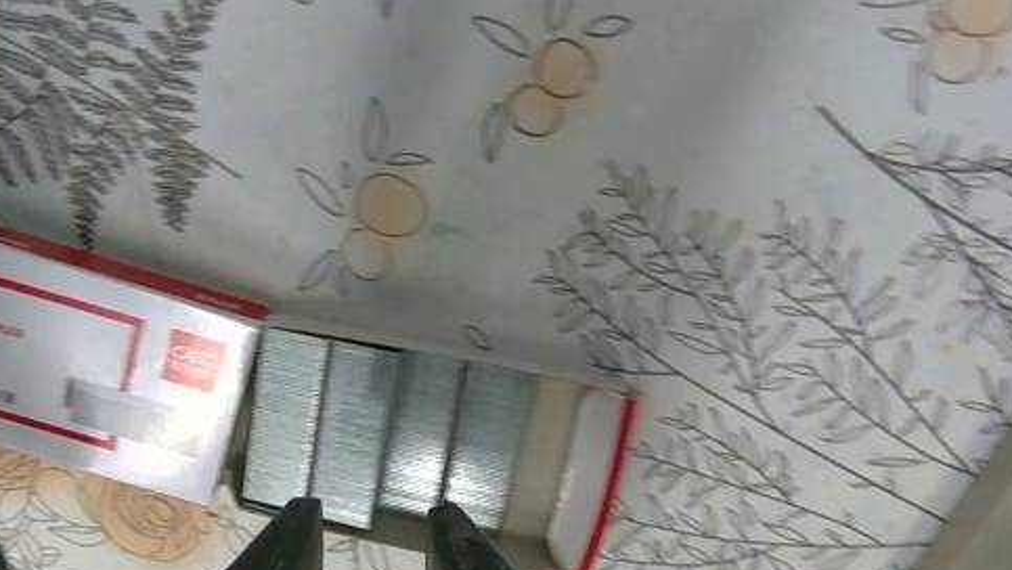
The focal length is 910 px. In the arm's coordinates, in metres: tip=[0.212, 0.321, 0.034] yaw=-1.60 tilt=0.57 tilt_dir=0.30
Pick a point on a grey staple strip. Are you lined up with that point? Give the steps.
Grey staple strip: pixel (415, 470)
Spot straight below the gripper: (397, 470)
Gap right in the picture ≈ 0.004 m
Gap up in the picture ≈ 0.000 m
Picture right, in the arm's axes = (cos(yaw), sin(yaw)) = (cos(-1.60), sin(-1.60)) = (-0.029, -1.000)
Picture up, in the arm's axes = (-sin(yaw), cos(yaw)) = (1.000, -0.029)
Move = gap right × picture right + gap up × picture up = 0.004 × (-0.029, -1.000) + 0.000 × (1.000, -0.029) = (0.000, -0.004) m
Goal = tip + move = (0.212, 0.321) + (0.000, -0.004) = (0.212, 0.317) m
Distance to move = √(0.000² + (-0.004)²) = 0.004 m
Lined up (within 0.02 m)? 0.004 < 0.02, so yes
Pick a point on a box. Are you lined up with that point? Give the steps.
Box: pixel (45, 346)
Spot straight below the gripper: (397, 470)
Gap right in the picture ≈ -0.062 m
Gap up in the picture ≈ 0.024 m
Picture right, in the arm's axes = (cos(yaw), sin(yaw)) = (cos(-1.60), sin(-1.60)) = (-0.029, -1.000)
Picture up, in the arm's axes = (-sin(yaw), cos(yaw)) = (1.000, -0.029)
Move = gap right × picture right + gap up × picture up = -0.062 × (-0.029, -1.000) + 0.024 × (1.000, -0.029) = (0.026, 0.061) m
Goal = tip + move = (0.212, 0.321) + (0.026, 0.061) = (0.238, 0.382) m
Distance to move = √(0.026² + 0.061²) = 0.066 m
Lined up (within 0.02 m)? 0.066 ≥ 0.02, so no
